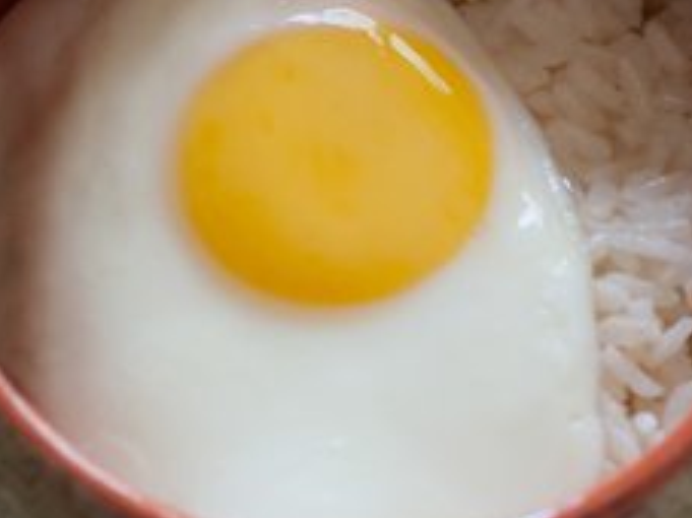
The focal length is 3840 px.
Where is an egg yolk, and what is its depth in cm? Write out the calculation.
Location: (333, 163)
Edge pixels: (181, 184), (489, 141)
Span in pixels = sqrt((489 - 181)^2 + (184 - 141)^2) = 311 px
Actual span: about 3.9 cm
Distance from the camera = focal length * actual span / span in pixels = 3840 * 3.9 / 311 = 48.2 cm
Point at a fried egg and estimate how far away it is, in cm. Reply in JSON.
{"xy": [272, 233], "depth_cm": 47.4}
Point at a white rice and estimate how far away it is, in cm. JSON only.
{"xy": [608, 108], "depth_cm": 49.7}
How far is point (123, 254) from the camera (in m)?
0.48
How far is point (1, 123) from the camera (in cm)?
49.6
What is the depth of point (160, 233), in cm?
47.9
